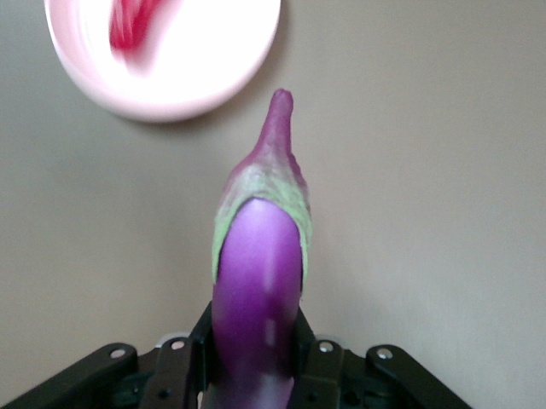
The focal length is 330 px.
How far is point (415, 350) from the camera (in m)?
0.274
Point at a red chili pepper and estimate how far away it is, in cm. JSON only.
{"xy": [131, 14], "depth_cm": 26.4}
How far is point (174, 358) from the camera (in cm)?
10.8
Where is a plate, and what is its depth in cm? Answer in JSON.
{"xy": [206, 47], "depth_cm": 27.6}
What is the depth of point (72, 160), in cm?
29.4
